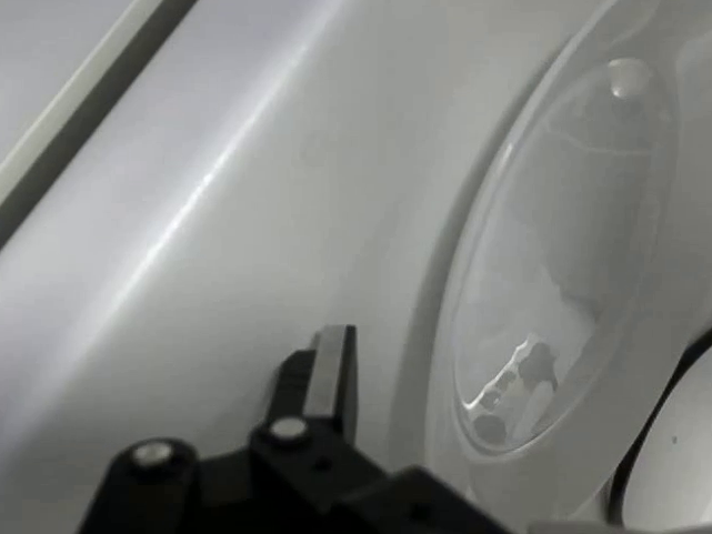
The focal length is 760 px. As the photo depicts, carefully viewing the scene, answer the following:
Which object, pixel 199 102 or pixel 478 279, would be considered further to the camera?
pixel 478 279

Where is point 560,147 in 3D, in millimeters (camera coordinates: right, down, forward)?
(56, -33, 205)

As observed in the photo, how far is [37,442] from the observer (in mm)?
120

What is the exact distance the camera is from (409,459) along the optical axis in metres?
0.201

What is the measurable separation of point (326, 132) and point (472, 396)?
0.103 meters

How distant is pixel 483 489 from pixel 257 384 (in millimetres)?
106

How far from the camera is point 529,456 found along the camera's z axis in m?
0.250

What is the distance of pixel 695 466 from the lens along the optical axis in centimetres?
49.1

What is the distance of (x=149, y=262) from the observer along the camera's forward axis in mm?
125

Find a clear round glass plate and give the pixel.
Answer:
(591, 187)

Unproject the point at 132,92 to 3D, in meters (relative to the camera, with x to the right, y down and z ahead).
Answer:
(-0.042, -0.033, 0.145)

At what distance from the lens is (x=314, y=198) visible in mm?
145

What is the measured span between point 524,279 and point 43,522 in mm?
138

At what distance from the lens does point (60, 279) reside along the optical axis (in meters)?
0.128

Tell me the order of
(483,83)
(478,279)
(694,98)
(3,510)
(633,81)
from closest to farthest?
(3,510) < (483,83) < (478,279) < (633,81) < (694,98)

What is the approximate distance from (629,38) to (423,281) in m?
0.097

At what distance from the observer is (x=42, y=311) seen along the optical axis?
126mm
